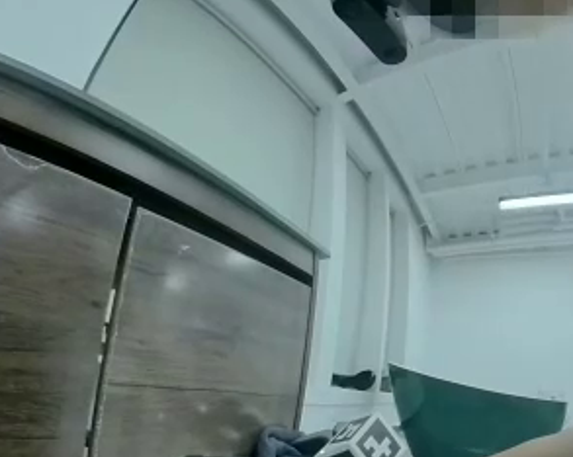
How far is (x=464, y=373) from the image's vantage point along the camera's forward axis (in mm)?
3453

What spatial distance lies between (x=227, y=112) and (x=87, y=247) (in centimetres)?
151.7

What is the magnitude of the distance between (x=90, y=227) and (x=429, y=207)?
4.11 m

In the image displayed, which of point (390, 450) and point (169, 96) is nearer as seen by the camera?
point (390, 450)

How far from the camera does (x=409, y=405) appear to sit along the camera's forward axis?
5.520ft

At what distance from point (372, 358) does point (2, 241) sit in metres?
2.59

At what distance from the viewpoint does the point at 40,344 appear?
0.19 metres

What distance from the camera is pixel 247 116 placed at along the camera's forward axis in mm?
1743

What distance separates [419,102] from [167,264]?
2.91 meters

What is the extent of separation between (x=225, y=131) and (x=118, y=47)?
2.158 feet

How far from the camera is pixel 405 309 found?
3.16 meters

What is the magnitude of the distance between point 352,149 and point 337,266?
139.7 cm

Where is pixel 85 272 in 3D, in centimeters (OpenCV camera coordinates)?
(-19.5, 3.4, 24.3)

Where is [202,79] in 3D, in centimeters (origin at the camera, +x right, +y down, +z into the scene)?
(-39.5, -80.6, 151.8)

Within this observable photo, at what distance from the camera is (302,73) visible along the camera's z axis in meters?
2.20

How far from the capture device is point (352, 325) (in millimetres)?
2406

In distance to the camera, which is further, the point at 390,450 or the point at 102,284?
the point at 390,450

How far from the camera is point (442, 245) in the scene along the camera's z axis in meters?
4.26

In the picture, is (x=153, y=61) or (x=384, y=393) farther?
(x=384, y=393)

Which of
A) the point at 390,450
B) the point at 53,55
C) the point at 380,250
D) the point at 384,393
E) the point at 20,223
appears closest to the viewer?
the point at 20,223

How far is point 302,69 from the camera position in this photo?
7.122 ft

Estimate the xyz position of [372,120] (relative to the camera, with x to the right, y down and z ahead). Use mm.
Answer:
(750, -937, 2676)

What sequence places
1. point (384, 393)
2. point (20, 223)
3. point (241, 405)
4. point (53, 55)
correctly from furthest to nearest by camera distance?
point (384, 393), point (53, 55), point (241, 405), point (20, 223)
